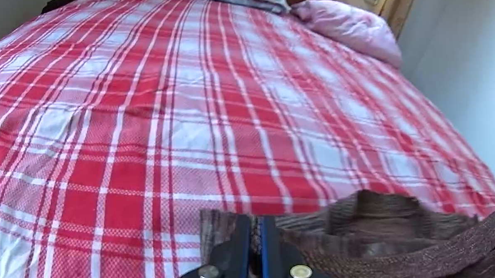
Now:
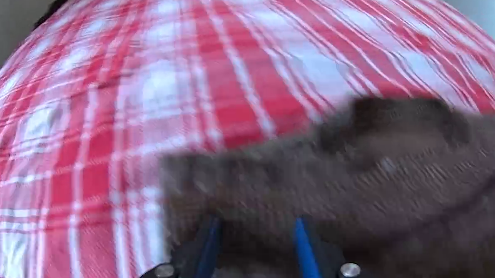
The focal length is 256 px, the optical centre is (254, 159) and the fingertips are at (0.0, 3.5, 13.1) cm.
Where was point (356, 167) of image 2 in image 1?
[353, 248]
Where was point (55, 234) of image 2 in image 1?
[70, 254]
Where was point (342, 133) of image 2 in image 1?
[345, 220]
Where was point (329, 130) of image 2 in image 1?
[336, 217]
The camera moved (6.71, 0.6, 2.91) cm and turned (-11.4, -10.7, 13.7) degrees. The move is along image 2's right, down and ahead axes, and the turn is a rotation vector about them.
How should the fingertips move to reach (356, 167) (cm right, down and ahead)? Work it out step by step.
Same point in image 1: (353, 248)
Lens distortion: too large to triangulate
Estimated depth ≈ 16.6 cm
Right of the camera ≈ 7.0 cm
Down from the camera ≈ 0.6 cm
From the fingertips = (right, down, depth) - fingertips = (7.0, 0.6, 16.6) - (0.0, 3.5, 13.1) = (7.0, -2.9, 3.5) cm
Between the fingers? no
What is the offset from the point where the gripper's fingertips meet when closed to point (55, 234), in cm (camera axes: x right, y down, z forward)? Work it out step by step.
Same point in image 1: (70, 254)
Lens distortion: too large to triangulate
Estimated depth ≈ 14.9 cm
Right of the camera ≈ -15.6 cm
Down from the camera ≈ 5.9 cm
From the fingertips = (right, down, depth) - fingertips = (-15.6, 5.9, 14.9) - (0.0, 3.5, 13.1) = (-15.6, 2.4, 1.8) cm
Between the fingers? no
